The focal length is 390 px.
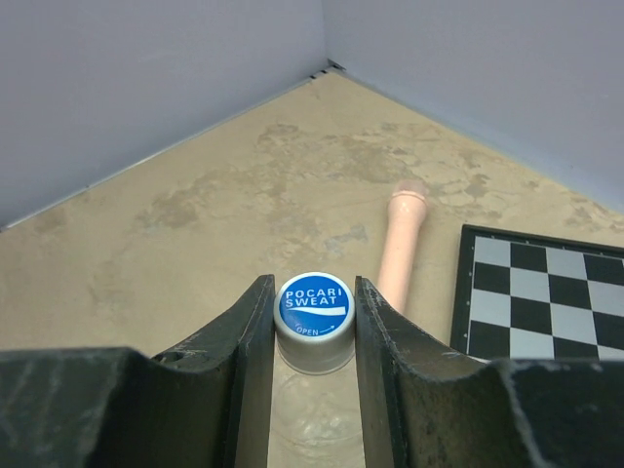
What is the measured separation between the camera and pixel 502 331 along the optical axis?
0.349 metres

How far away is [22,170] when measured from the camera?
1.867 ft

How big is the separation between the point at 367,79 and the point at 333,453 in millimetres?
740

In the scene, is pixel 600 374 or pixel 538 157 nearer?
pixel 600 374

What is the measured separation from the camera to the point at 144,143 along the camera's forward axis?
0.664 metres

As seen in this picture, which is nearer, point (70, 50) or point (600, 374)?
point (600, 374)

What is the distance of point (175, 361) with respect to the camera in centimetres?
7.2

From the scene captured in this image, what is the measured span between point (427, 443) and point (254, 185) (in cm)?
53.7

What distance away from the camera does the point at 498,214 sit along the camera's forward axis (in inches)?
18.45

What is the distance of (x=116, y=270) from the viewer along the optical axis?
47.3 cm

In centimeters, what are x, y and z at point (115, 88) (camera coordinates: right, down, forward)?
(-31.6, -23.5, 58.7)

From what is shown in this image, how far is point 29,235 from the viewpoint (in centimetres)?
53.1

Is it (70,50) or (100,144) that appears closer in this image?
(70,50)

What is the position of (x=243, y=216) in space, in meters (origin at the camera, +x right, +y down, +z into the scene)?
(-0.102, -0.031, 0.510)

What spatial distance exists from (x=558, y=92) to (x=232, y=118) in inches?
19.68

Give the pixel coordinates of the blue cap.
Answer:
(312,304)

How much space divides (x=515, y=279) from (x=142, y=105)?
1.982 ft

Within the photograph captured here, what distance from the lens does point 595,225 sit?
1.452 feet
